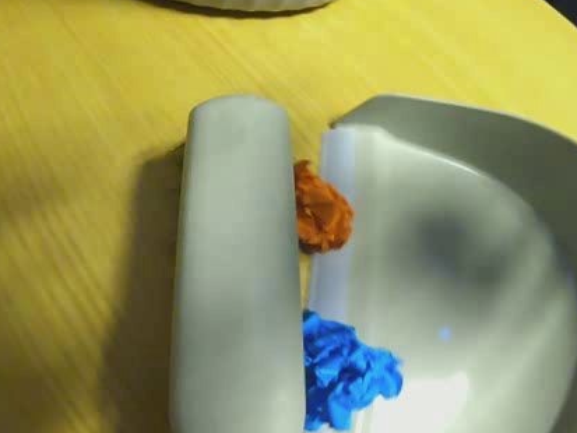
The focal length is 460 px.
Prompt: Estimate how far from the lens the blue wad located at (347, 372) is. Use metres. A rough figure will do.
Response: 0.14 m

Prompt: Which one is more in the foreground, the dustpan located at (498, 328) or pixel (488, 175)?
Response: the dustpan located at (498, 328)

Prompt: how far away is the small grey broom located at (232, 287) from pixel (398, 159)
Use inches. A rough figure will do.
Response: 5 in

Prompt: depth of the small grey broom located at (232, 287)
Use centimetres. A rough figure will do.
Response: 12 cm

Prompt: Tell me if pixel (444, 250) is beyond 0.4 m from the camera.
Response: no

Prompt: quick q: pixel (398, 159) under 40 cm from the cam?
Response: yes

